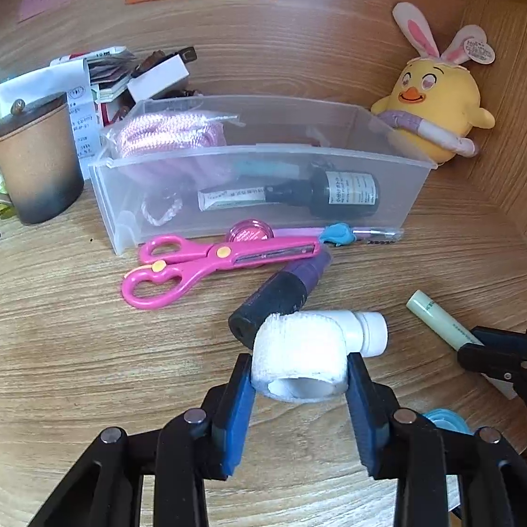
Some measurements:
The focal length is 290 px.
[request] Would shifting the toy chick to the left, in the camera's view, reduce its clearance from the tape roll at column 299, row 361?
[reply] yes
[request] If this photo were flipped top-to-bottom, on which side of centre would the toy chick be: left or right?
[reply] right
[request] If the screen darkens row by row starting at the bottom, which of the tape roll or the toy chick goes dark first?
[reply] the tape roll
